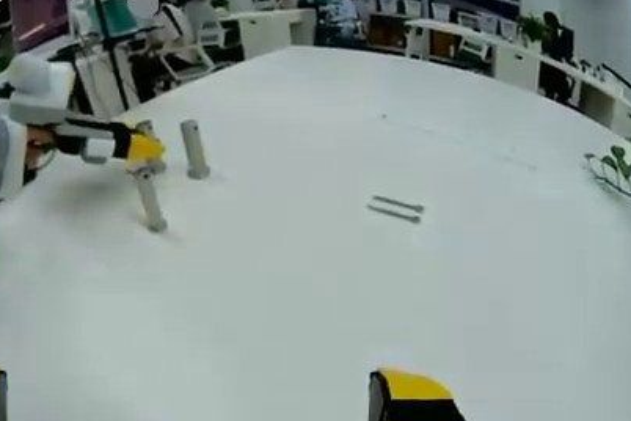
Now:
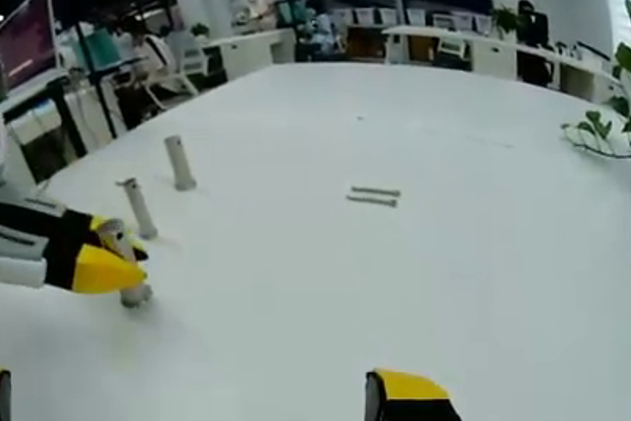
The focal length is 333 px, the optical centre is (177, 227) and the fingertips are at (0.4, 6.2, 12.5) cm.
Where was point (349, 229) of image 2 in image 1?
[367, 240]
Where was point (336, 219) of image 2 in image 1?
[355, 228]
